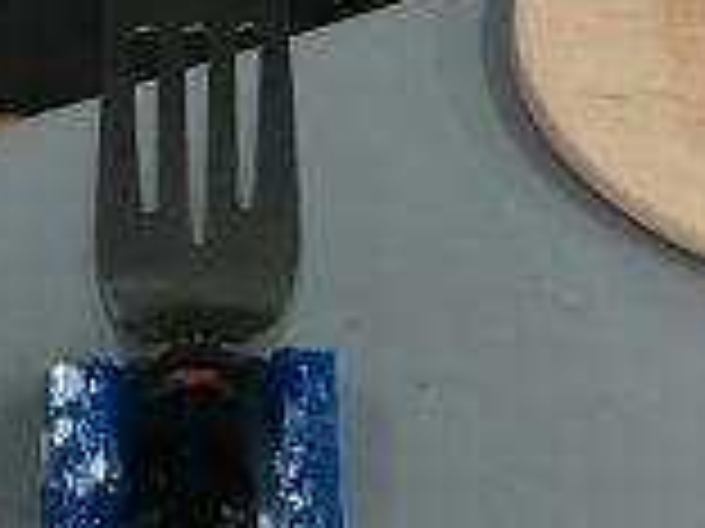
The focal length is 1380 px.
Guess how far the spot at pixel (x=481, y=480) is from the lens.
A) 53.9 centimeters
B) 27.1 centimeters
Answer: B
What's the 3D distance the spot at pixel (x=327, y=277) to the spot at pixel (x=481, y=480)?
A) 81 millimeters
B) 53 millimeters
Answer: B
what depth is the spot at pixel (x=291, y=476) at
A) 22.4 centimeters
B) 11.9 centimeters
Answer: A
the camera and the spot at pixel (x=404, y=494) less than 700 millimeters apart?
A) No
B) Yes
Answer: B
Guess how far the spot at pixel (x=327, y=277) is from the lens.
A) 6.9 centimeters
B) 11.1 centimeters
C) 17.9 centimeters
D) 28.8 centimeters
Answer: D
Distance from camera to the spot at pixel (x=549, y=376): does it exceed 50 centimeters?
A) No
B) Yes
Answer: A
